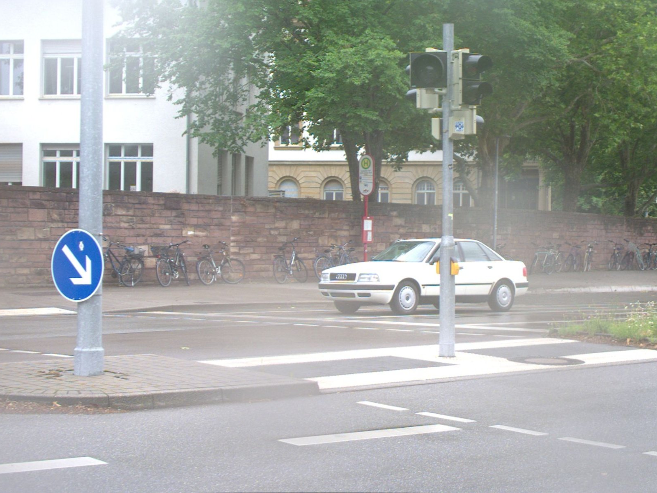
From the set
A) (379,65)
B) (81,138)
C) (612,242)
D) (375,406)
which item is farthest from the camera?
(612,242)

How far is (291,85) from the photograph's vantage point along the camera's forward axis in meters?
37.8

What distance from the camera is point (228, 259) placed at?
35.6m

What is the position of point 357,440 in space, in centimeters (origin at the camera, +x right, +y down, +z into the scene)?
(20, 131, 955)

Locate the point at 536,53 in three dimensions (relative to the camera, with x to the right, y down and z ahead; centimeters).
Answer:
(553, -510, 3745)

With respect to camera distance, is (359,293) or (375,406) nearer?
(375,406)

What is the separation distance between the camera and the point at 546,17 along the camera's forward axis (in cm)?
3834

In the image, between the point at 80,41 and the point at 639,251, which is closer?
the point at 80,41

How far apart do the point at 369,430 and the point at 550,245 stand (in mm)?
37751

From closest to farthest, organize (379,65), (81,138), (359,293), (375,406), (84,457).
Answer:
(84,457), (375,406), (359,293), (379,65), (81,138)

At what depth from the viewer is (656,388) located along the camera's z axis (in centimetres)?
1281

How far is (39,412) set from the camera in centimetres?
1073

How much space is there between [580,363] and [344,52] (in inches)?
882

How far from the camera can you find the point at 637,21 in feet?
138

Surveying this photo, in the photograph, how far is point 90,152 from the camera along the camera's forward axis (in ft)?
157

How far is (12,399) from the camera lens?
10436 millimetres

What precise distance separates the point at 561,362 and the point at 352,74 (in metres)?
21.1

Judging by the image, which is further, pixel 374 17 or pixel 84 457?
pixel 374 17

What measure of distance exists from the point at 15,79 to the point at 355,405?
136 ft

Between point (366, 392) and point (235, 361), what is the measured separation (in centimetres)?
233

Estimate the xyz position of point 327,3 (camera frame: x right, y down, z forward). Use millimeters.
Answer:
(-24, -6176, 35923)

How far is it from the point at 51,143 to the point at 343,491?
135 feet

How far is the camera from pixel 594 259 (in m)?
53.2
